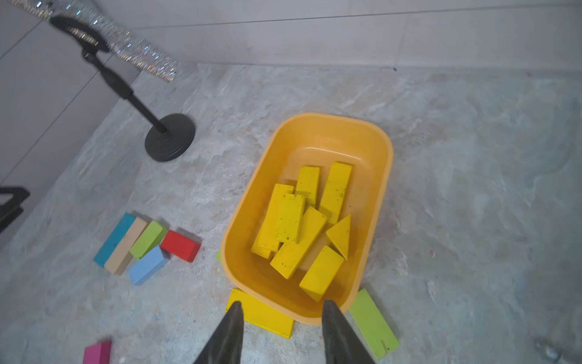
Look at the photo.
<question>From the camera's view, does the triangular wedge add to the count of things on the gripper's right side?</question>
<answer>yes</answer>
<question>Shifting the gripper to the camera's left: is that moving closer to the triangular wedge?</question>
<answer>no</answer>
